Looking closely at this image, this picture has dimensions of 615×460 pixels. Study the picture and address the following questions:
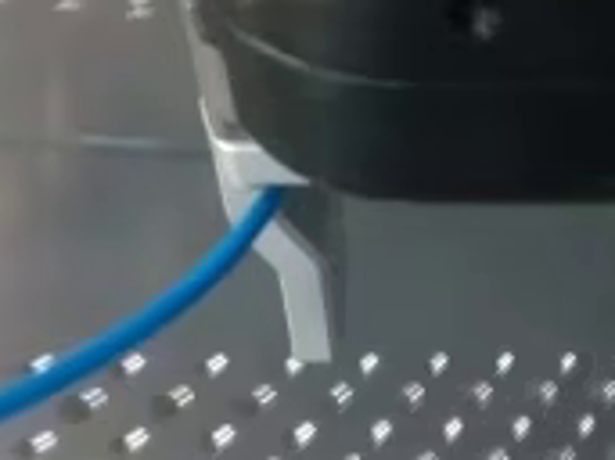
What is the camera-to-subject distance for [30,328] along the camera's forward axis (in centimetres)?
27.1

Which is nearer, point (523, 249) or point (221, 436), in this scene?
point (221, 436)

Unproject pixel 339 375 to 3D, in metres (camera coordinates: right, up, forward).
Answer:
(0.008, -0.038, 0.282)

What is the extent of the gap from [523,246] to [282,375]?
91 millimetres

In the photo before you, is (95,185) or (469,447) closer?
(469,447)

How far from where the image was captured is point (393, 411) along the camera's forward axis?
0.917 feet

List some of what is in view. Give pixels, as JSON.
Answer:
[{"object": "cable", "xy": [41, 382]}]

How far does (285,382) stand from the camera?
0.28 meters

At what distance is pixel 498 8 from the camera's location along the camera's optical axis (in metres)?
0.08

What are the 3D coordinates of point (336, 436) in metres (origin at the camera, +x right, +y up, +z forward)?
(0.007, -0.052, 0.272)

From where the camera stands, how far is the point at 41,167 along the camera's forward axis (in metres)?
0.30

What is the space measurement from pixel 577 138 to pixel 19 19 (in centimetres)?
26.9

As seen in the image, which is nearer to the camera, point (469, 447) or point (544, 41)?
point (544, 41)

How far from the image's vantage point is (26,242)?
0.28 meters

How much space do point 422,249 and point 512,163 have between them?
225mm

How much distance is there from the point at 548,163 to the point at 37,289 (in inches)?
8.16

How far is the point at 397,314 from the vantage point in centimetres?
29.8

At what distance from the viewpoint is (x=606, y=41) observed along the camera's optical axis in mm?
80
